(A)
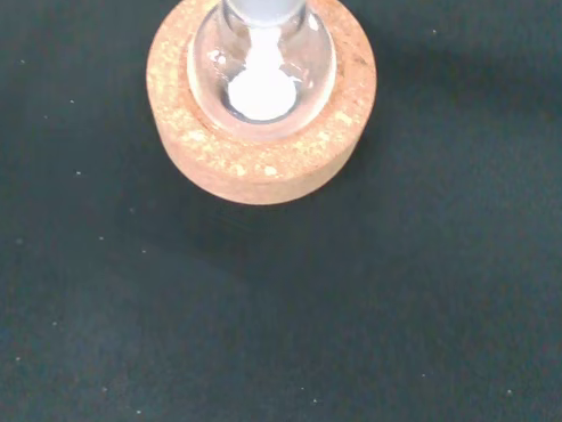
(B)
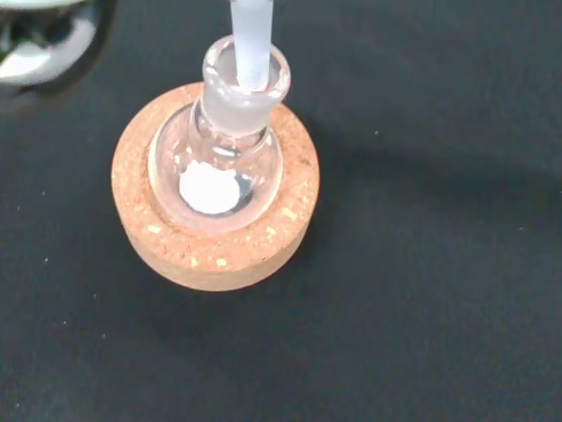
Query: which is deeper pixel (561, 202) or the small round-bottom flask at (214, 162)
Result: pixel (561, 202)
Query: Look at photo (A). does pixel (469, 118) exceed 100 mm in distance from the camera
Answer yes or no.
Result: yes
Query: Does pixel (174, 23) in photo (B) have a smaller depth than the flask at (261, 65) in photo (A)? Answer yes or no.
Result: no
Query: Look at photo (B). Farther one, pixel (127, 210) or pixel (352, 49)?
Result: pixel (352, 49)
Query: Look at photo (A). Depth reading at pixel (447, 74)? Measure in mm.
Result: 274
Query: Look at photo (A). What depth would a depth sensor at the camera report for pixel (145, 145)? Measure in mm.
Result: 257
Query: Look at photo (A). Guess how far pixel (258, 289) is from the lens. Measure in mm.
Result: 245
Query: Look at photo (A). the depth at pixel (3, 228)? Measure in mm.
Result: 245
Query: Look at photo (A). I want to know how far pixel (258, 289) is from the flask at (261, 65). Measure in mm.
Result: 78
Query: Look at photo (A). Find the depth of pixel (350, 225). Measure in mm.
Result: 254
